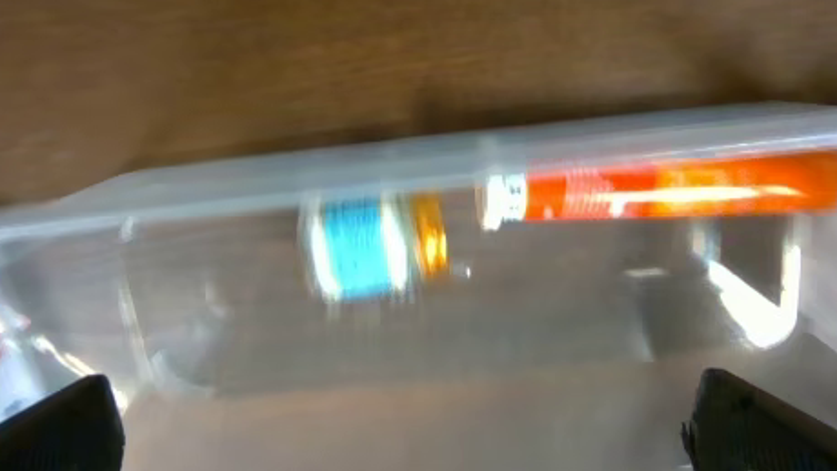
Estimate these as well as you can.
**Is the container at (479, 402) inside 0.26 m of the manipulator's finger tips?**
yes

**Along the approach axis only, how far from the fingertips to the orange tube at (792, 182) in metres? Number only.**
0.131

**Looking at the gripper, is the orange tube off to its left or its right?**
right

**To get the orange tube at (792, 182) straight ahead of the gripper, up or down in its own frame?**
down

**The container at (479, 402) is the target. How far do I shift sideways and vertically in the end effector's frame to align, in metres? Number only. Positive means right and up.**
[0.032, -0.140]

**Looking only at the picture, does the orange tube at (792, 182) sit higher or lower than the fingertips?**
higher

